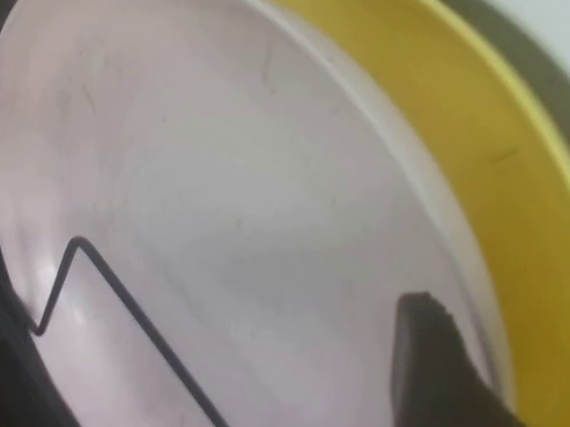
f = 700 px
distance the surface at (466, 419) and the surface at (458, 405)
0.3 cm
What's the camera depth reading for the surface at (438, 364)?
8.9 cm
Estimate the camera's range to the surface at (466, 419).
7.6 cm
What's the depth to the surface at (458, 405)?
7.9 cm
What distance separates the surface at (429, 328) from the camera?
9.9 cm
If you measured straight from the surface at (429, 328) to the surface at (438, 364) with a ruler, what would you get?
1.1 cm
